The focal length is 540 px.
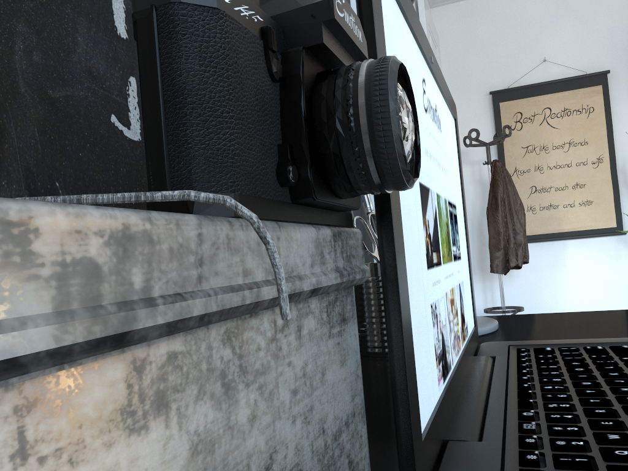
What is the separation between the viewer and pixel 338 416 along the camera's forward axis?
207 millimetres

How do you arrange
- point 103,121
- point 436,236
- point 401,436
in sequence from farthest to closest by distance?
point 103,121 → point 436,236 → point 401,436

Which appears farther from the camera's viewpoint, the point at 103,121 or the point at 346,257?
the point at 103,121

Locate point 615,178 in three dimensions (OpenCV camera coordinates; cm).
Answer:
(207, -46, 373)

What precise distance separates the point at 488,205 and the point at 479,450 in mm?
3452

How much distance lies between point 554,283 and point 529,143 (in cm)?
102

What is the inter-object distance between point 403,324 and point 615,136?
4130 millimetres

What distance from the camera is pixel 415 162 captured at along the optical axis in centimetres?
21

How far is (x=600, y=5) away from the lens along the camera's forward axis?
3782mm

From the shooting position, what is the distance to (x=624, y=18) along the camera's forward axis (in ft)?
12.2

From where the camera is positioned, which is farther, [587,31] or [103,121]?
[587,31]

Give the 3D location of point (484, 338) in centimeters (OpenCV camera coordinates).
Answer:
(25, 14, 81)

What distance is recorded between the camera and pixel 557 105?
12.6 ft

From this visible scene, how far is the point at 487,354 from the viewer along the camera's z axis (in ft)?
1.92

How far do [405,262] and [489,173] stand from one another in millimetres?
3557

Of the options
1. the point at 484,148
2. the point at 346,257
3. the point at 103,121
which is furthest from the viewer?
the point at 484,148

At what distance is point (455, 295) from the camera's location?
49 cm

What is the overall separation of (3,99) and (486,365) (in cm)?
49

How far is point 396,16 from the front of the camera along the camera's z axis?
0.33 meters

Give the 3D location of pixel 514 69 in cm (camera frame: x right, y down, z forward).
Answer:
(147, -129, 398)

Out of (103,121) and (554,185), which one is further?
(554,185)

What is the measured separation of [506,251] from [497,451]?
3.40 meters

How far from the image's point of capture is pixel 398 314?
25cm
